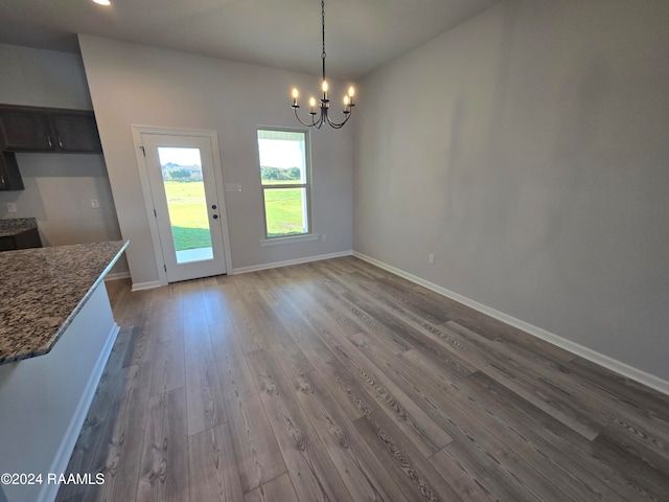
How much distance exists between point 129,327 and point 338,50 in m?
3.89

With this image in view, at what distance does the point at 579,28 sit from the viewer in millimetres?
1915

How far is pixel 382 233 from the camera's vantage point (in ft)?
13.9

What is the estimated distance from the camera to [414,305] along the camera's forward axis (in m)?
3.01

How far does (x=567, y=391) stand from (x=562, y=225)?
1.25 meters

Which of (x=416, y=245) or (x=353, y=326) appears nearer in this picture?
(x=353, y=326)

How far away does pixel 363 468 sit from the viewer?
132 cm

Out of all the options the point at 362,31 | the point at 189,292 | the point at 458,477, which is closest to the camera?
the point at 458,477

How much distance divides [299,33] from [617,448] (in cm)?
414

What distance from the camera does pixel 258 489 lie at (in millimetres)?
1230

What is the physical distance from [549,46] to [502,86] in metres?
0.39

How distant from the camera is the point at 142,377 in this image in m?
1.96

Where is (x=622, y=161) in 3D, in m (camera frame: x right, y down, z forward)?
(1.98, -0.61, 1.82)

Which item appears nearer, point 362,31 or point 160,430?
point 160,430

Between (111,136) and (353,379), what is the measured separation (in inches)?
149

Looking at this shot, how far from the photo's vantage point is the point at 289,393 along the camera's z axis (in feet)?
5.89

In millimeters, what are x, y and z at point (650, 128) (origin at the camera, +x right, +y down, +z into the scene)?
(2022, -785, 1691)

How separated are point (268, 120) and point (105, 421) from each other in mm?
3737

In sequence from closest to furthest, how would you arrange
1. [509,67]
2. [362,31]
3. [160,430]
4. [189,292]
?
1. [160,430]
2. [509,67]
3. [362,31]
4. [189,292]

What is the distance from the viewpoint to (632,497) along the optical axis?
1.19 m

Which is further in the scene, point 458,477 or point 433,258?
point 433,258

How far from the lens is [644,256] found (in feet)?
5.88

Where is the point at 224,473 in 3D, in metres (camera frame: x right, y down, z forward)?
(-0.54, 1.09, 1.30)
